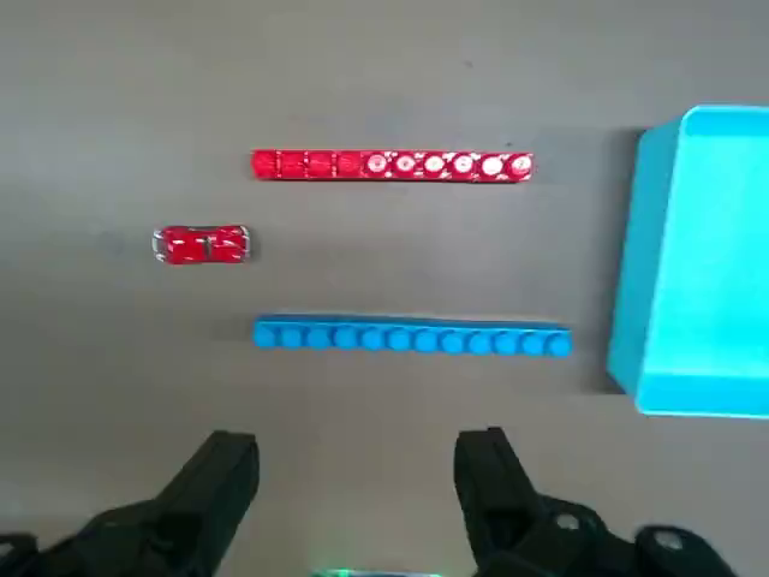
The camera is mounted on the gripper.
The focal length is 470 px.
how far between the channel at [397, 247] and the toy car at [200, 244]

~233 mm

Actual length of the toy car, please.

~122 mm

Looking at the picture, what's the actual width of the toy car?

~43 mm

